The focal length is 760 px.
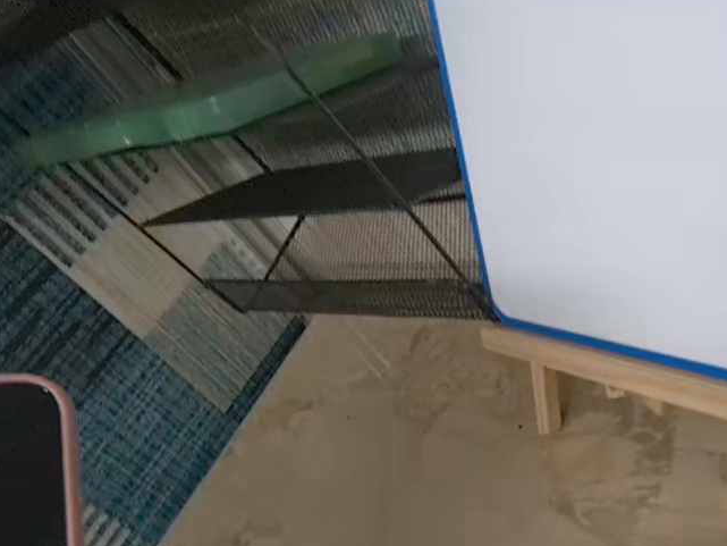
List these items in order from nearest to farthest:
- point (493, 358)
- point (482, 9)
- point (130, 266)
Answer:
1. point (482, 9)
2. point (493, 358)
3. point (130, 266)

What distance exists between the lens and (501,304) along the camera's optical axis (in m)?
0.506

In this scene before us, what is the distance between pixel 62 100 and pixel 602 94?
56.1 cm

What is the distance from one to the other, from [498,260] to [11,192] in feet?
1.526

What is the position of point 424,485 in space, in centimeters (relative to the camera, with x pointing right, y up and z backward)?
(4.7, -15.1, -58.0)

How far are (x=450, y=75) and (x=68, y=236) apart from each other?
450 mm

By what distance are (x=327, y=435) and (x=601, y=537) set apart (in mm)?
316

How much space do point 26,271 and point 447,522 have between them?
17.43 inches

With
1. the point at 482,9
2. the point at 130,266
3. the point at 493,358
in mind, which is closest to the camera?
the point at 482,9

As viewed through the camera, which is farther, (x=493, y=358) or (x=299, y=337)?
(x=299, y=337)

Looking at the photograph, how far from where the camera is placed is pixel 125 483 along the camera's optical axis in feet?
2.646

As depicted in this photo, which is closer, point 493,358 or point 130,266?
point 493,358

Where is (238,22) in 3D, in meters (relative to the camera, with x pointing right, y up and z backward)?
(-0.085, 0.173, -0.677)

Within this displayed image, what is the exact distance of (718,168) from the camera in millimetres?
331

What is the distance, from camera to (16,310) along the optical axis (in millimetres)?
768

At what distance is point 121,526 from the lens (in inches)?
31.53

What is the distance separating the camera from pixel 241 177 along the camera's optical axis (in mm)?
821

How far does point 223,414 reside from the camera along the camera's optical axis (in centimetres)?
87.3

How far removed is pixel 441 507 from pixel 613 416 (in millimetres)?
143

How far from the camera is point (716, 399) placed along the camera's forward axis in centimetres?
35.1

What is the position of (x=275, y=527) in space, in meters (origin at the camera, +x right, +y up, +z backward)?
(-0.072, -0.201, -0.663)

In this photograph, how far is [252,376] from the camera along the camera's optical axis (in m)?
0.893
